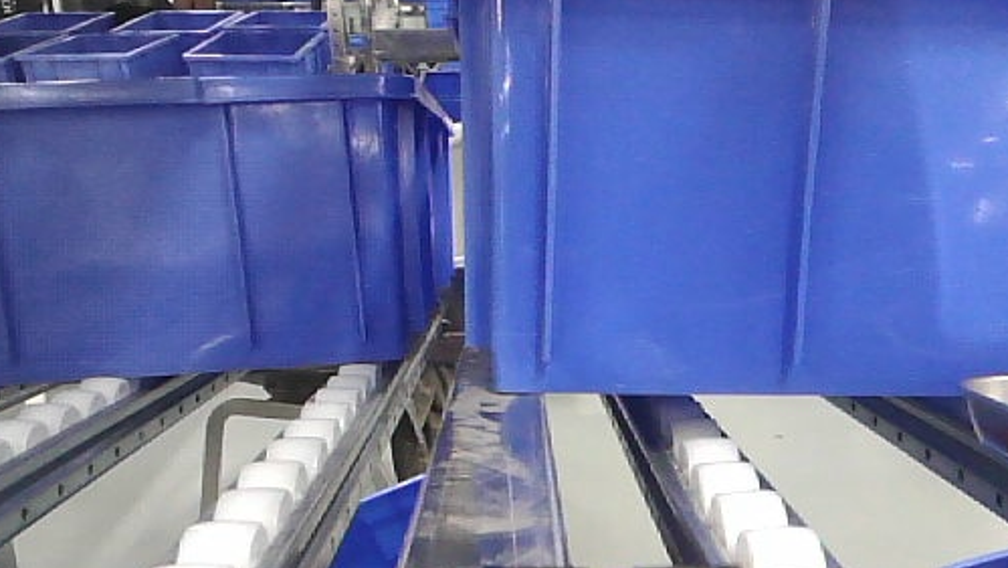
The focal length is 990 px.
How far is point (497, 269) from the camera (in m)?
0.390
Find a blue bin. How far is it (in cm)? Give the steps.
Location: (221, 223)
Edges: (191, 80), (201, 371)
Size in the image = sqrt((201 - 191)^2 + (371 - 80)^2) = 291 px
Real size ≈ 16.9 cm
Distance from the camera = focal length * real size / size in the image = 990 * 16.9 / 291 = 57.5 cm
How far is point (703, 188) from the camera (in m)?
0.390
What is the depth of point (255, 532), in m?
0.362
